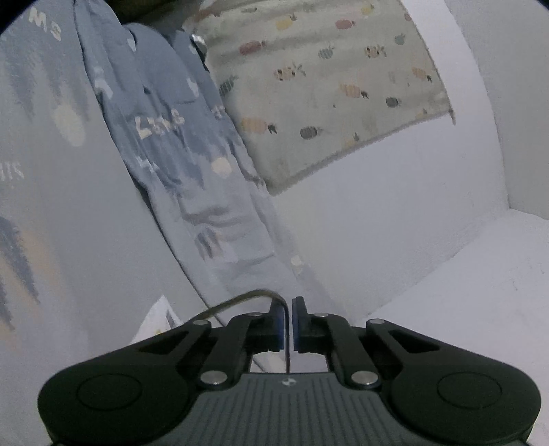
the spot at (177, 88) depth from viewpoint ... 731 mm
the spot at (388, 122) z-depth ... 1309 mm
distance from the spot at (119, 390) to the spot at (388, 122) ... 1589 mm
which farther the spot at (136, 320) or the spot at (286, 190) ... the spot at (286, 190)
